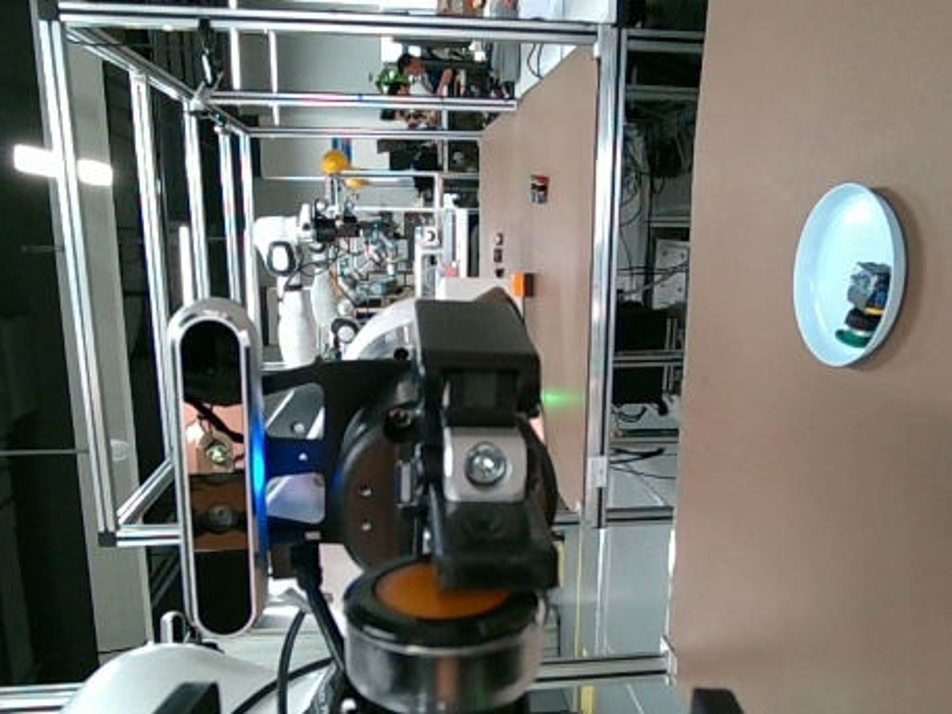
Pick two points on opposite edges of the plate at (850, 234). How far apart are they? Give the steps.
Actual span: about 18.6 cm
Edge pixels: (849, 184), (849, 363)
Apparent span = 363 - 184 = 179 px
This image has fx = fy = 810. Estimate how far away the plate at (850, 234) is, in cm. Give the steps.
Depth = focal length * actual span / apparent span = 810 * 18.6 / 179 = 84.2 cm
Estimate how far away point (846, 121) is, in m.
0.853
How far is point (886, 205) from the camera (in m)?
0.771
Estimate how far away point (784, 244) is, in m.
0.992
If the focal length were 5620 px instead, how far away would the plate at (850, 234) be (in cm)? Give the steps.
Depth = focal length * actual span / apparent span = 5620 * 18.6 / 179 = 584.0 cm
